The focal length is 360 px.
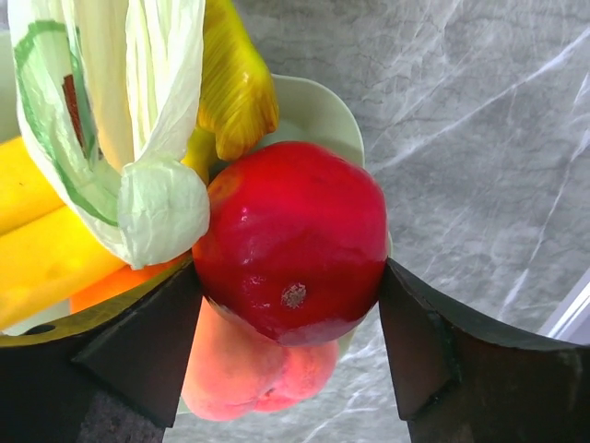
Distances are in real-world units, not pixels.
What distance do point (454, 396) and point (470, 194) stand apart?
18.0cm

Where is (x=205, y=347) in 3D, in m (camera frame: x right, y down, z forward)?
(-0.041, 0.055, 0.154)

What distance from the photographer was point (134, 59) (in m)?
0.09

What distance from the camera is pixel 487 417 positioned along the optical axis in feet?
0.21

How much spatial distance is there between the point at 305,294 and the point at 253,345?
0.05 metres

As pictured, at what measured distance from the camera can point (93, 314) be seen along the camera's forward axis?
0.285 feet

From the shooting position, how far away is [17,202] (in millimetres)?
149

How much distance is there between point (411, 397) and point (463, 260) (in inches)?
6.69

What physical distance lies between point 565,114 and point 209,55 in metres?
0.20

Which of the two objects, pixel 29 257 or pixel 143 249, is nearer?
pixel 143 249

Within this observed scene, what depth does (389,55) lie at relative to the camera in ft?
0.64

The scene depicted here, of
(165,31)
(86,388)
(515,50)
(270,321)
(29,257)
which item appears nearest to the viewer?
(86,388)

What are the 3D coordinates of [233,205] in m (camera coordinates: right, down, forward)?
(-0.022, -0.004, 0.114)

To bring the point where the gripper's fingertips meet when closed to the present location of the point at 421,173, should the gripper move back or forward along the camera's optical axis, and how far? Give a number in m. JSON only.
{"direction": "forward", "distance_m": 0.075}

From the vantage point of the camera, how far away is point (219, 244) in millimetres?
115

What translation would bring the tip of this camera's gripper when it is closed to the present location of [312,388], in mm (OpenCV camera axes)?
(10, 61, 21)

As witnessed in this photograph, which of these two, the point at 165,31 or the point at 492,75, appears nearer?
the point at 165,31

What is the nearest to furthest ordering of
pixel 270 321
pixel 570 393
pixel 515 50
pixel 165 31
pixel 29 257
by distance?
pixel 570 393
pixel 165 31
pixel 270 321
pixel 29 257
pixel 515 50

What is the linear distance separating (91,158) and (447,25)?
7.21 inches

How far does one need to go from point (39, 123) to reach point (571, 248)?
295mm

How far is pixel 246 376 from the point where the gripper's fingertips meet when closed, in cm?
5.1

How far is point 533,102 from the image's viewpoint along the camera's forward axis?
204 mm

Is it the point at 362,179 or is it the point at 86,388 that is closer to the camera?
the point at 86,388

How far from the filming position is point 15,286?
143 mm

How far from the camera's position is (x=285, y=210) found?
0.11 metres

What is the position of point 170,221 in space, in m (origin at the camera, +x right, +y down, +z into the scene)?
(-0.037, 0.000, 0.102)

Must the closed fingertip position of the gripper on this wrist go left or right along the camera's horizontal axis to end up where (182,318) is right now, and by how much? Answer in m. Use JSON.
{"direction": "left", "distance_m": 0.035}
